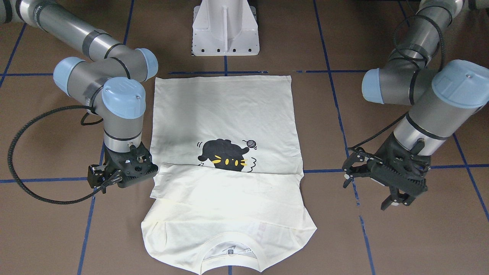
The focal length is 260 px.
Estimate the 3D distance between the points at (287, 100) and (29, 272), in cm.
91.0
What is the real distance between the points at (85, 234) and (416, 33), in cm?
99.6
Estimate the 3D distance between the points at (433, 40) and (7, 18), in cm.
102.1
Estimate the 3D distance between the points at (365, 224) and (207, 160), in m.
0.517
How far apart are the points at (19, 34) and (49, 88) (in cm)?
29.8
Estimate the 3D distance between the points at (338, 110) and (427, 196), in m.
0.392
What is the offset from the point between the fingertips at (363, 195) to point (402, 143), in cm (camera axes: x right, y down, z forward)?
1.0, -12.1, -13.1
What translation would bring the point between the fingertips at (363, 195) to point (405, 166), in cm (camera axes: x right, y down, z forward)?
-0.4, -8.2, -16.2
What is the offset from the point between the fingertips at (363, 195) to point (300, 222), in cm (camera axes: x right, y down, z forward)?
-10.8, 11.3, 16.3
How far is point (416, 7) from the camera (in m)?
1.198
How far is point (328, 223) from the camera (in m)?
0.783
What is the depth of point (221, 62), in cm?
101.8
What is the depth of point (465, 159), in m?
0.888
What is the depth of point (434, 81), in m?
0.416
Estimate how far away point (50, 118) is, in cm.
88.7
